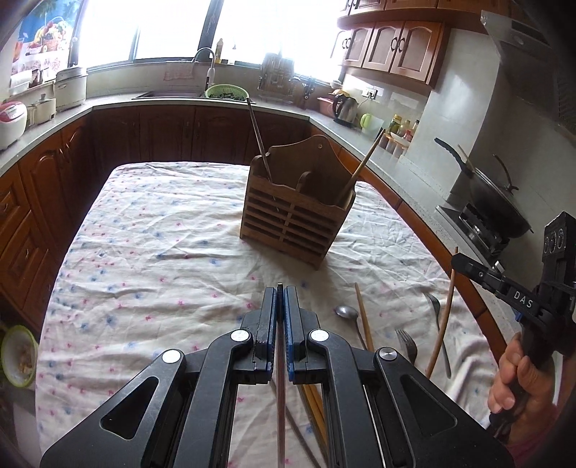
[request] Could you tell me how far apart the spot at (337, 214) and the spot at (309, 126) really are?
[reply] About 47.2 inches.
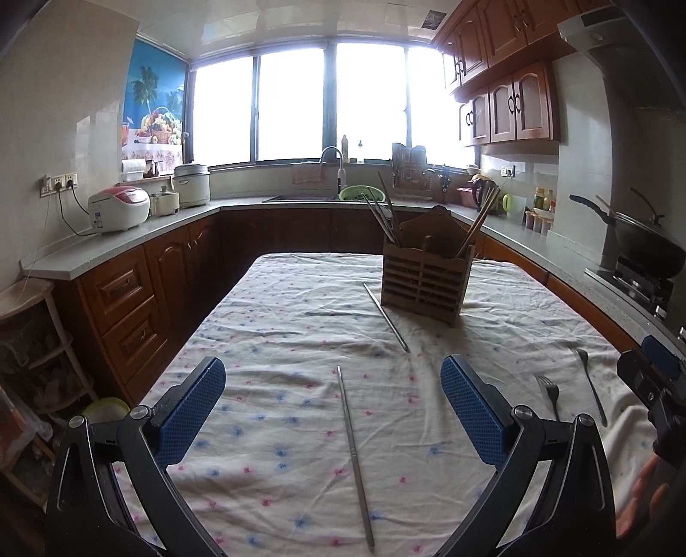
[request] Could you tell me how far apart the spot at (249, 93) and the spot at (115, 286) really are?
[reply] About 79.7 inches.
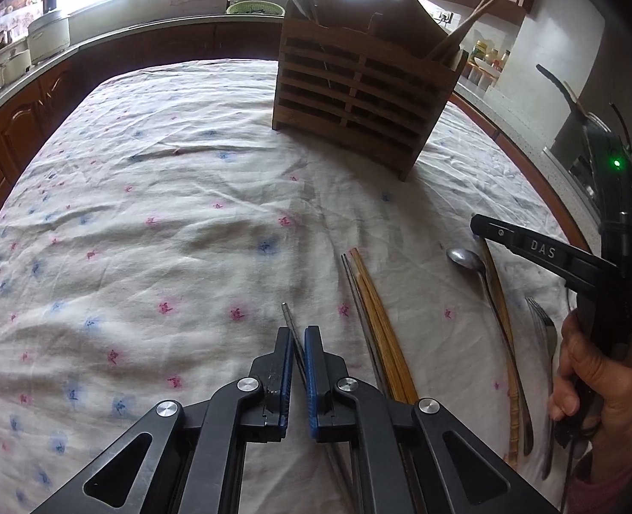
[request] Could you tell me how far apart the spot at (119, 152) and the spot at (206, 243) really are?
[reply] About 5.7 inches.
